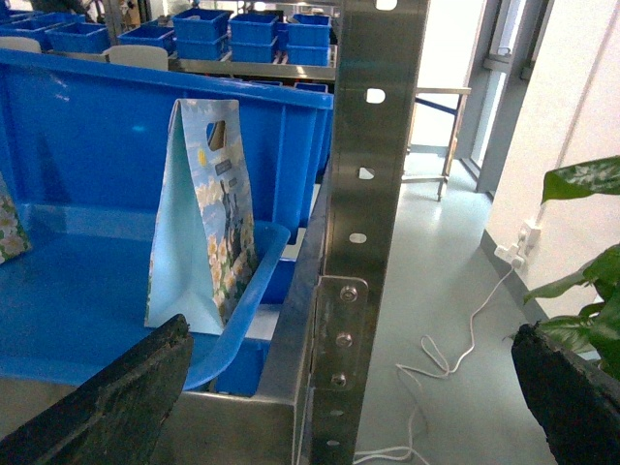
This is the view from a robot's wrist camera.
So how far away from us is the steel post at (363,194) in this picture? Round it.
About 27 centimeters from the camera.
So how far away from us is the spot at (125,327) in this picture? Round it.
About 29 centimeters from the camera.
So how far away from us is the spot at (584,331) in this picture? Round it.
About 88 centimeters from the camera.
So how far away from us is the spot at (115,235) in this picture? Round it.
About 43 centimeters from the camera.
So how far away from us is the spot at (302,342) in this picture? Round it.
About 24 centimeters from the camera.
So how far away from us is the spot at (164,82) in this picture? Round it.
About 38 centimeters from the camera.
